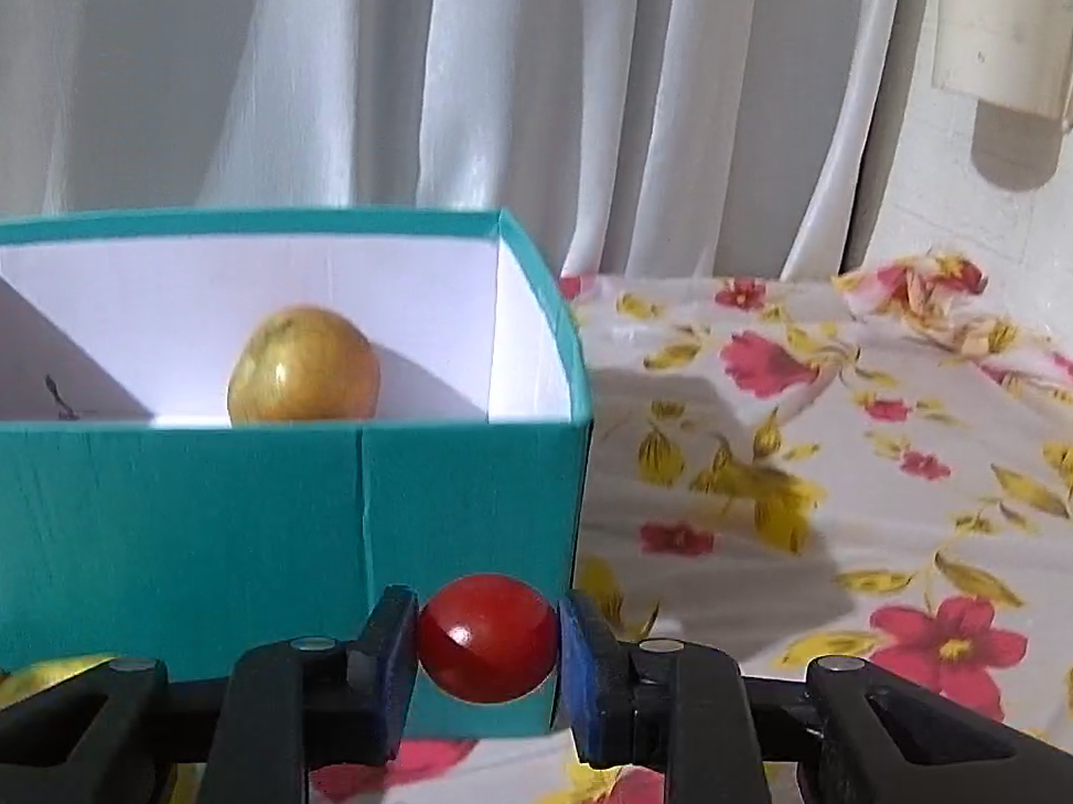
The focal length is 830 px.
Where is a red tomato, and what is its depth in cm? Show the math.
Location: (490, 638)
Endpoints: (486, 574), (486, 704)
Apparent size = 704 − 574 = 130 px
True size ≈ 2.2 cm
Depth = focal length × true size / apparent size = 830 × 2.2 / 130 = 14.0 cm
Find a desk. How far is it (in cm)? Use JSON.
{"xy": [914, 508], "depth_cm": 35.9}
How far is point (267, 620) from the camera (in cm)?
20.6
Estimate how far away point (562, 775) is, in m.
0.23
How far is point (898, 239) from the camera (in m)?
0.62
